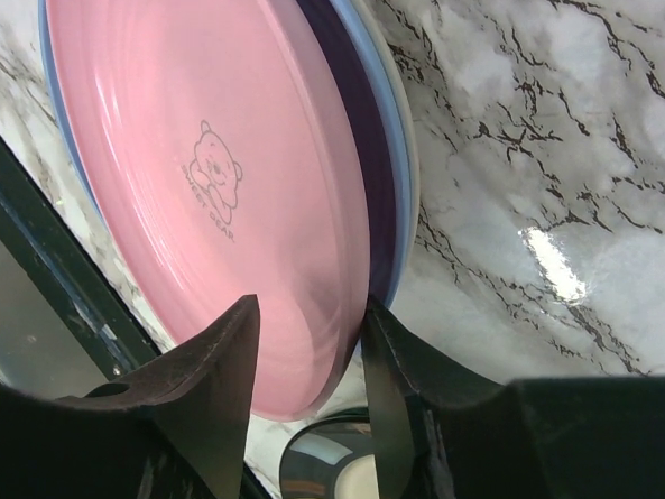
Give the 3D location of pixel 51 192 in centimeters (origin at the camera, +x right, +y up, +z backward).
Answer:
(-21.6, 4.4, -33.2)

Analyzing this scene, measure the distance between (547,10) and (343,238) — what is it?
0.088 metres

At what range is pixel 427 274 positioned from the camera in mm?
188

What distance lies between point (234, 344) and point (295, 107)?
0.238ft

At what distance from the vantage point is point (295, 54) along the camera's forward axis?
101 mm

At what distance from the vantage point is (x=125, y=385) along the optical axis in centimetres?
7.7

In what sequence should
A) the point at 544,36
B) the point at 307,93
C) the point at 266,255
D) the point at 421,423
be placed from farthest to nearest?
1. the point at 266,255
2. the point at 544,36
3. the point at 307,93
4. the point at 421,423

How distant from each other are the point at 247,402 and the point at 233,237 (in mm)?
82

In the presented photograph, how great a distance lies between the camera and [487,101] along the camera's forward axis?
14.4 centimetres

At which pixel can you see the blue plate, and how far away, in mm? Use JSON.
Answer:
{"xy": [400, 144], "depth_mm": 120}

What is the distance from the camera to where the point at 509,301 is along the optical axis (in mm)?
174

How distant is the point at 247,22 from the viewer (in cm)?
13.2

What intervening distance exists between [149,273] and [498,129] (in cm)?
18.1

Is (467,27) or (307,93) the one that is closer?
(307,93)

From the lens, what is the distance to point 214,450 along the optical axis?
0.091 meters

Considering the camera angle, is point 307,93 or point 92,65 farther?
point 92,65

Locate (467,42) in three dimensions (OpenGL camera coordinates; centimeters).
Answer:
(4.3, 6.6, -13.9)

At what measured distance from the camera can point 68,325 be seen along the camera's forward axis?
1.432 ft
